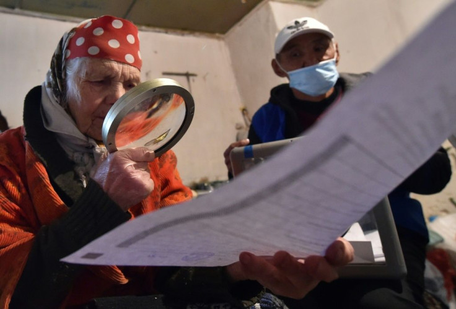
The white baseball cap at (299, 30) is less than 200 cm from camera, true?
yes
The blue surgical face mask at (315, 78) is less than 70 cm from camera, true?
no
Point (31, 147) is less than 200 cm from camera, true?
yes
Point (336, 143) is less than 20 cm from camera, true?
no
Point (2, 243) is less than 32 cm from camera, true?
no
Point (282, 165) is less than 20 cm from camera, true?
no
